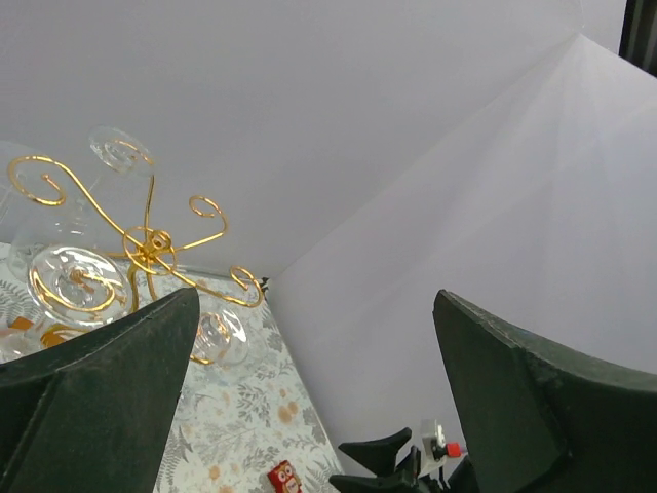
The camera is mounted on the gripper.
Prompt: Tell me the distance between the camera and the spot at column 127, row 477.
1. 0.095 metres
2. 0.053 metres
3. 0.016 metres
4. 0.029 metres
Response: 1

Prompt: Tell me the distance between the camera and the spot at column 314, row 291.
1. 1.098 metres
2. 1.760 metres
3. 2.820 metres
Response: 1

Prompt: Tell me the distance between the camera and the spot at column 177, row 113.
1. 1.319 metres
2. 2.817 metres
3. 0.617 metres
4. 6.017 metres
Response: 3

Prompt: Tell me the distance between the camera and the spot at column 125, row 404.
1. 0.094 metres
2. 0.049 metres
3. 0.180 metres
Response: 1

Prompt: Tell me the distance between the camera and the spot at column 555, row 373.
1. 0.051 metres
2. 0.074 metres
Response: 2

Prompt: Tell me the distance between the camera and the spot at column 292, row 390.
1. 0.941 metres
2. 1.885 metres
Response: 1

